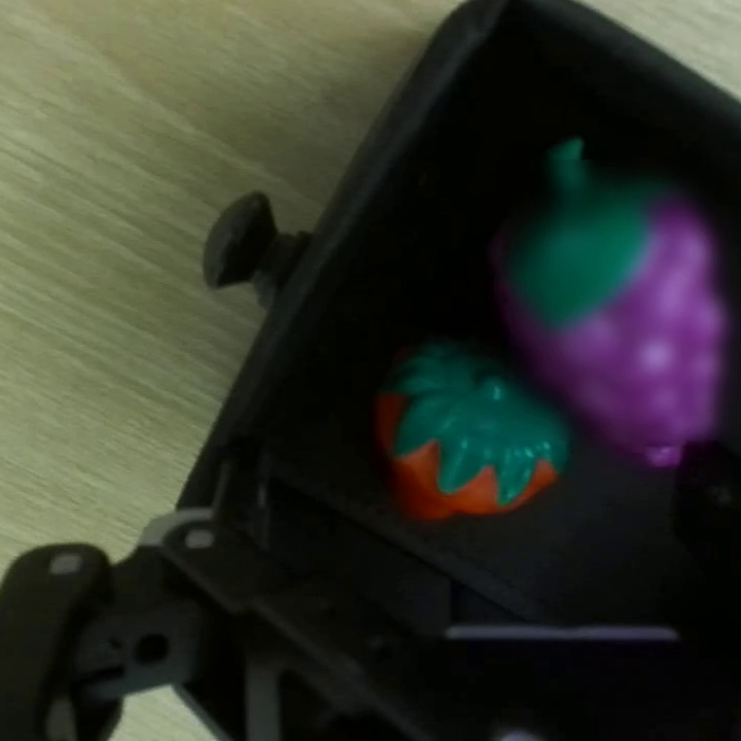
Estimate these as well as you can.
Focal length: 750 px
Report the vector from the camera to the purple plastic grapes as three numbers in cm, with axes x right, y down, z forward.
Answer:
5.9, -0.7, 14.4
